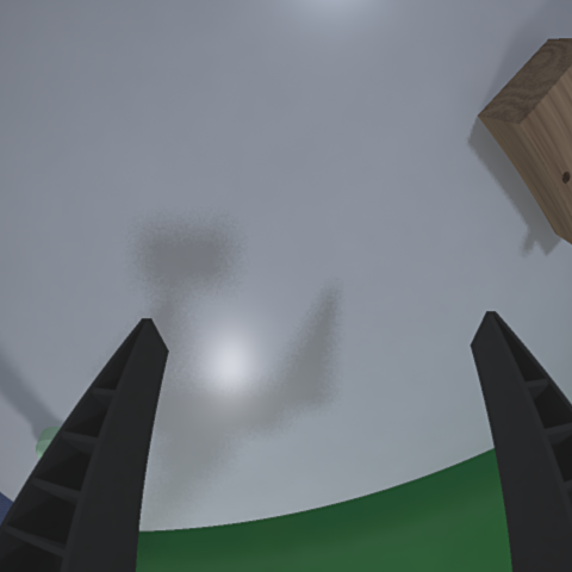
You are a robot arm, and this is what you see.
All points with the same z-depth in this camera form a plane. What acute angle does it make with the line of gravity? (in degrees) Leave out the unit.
59
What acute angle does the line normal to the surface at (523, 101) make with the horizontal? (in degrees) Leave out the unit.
0
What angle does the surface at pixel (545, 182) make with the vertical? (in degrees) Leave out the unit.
0
